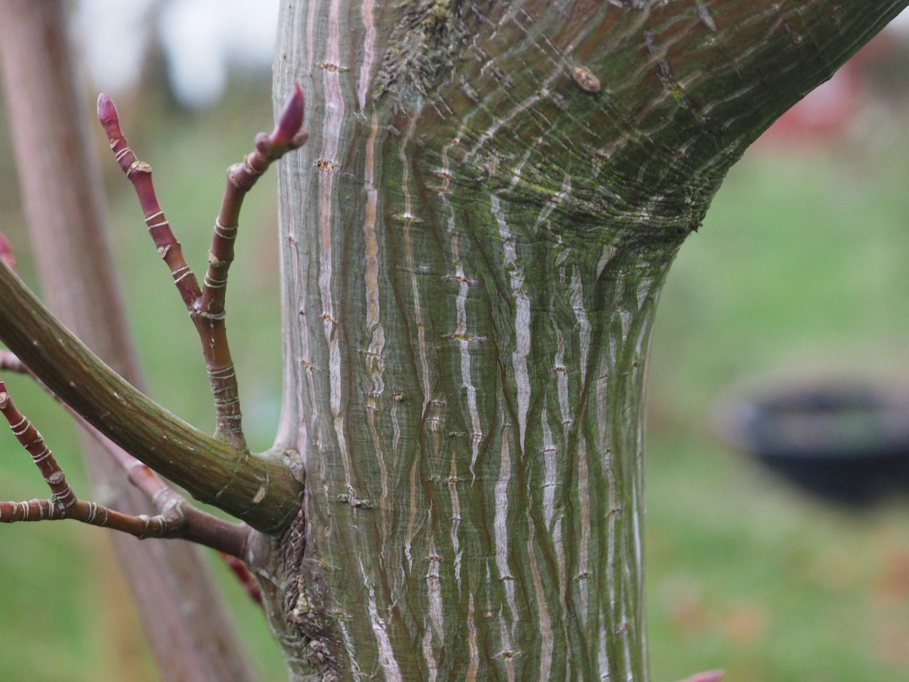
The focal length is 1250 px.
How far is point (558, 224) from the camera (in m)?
0.282
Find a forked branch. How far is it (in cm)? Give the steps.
Location: (218, 252)
Opposite edges: (218, 437), (295, 88)
Apparent size = √((295 − 218)² + (437 − 88)²) = 357 px
True size ≈ 8.0 cm
Distance = focal length × true size / apparent size = 1250 × 8.0 / 357 = 28.0 cm
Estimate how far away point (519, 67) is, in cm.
27.7
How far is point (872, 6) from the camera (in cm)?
27.5
